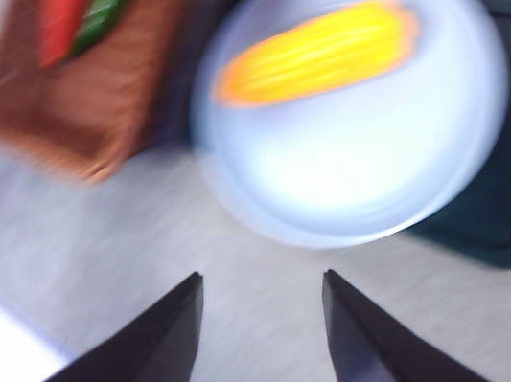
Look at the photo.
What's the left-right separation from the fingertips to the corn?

Right: 5.0 centimetres.

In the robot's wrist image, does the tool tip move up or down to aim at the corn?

Up.

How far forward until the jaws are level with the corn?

17.8 centimetres.

